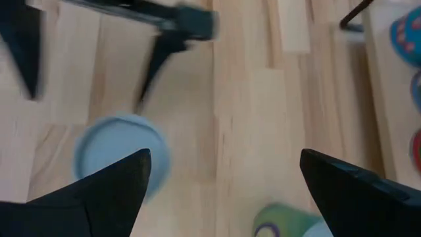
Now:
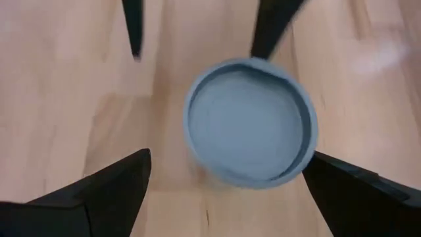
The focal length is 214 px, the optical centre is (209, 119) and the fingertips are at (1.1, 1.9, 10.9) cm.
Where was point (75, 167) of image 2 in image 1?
[20, 190]
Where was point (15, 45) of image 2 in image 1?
out of view
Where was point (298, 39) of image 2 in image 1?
[217, 66]
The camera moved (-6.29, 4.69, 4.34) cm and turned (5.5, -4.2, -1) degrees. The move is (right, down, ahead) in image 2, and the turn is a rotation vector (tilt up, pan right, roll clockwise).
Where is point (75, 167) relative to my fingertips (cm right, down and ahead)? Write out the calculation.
Match in image 1: (20, 190)
Lens distortion: small
With the camera's turn undone = (20, 190) rotated by (-5.5, 4.2, 1) degrees = (39, 205)
Parallax in y = 205 - 167 = 38 px
Pixels from centre = 205 - 119 = 86 px
Depth = (focal length * move down - pixels from centre * move ahead) / parallax = (214 * 4.69 - 86 * 4.34) / 38 = (1003.66 - 373.24) / 38 = 630.42 / 38 = 16.6 cm
Right of the camera ≈ -10.6 cm
Down from the camera ≈ 3.7 cm
Offset = (right, down, depth) - fingertips = (-10.6, 3.7, 16.6) - (1.1, 1.9, 10.9) = (-11.7, 1.8, 5.7) cm
Between the fingers? no
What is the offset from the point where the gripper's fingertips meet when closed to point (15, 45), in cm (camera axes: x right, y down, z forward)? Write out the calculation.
Match in image 1: out of view, so can't triangulate
Depth ≈ 19.1 cm
Right of the camera ≈ -17.5 cm
Down from the camera ≈ -6.7 cm
Offset = (right, down, depth) - fingertips = (-17.5, -6.7, 19.1) - (1.1, 1.9, 10.9) = (-18.6, -8.6, 8.2) cm
Between the fingers? no
